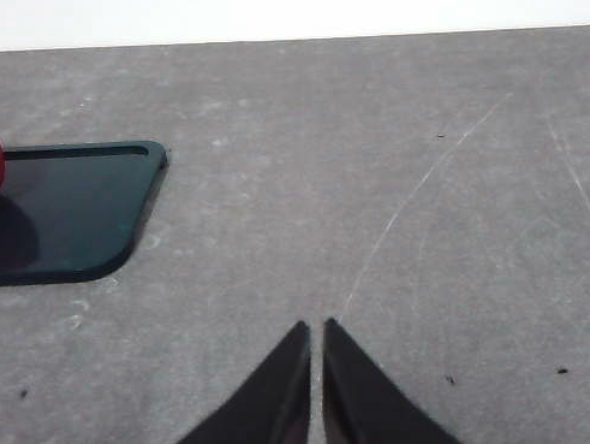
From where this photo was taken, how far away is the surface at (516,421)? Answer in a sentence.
The depth is 23.0 centimeters.
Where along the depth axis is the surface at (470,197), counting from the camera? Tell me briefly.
36.9 centimeters from the camera.
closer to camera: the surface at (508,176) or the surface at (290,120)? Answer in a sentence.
The surface at (508,176) is closer.
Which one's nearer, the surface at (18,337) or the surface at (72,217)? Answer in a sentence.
The surface at (18,337) sits closer.
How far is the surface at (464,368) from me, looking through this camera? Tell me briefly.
Around 25.3 centimeters.
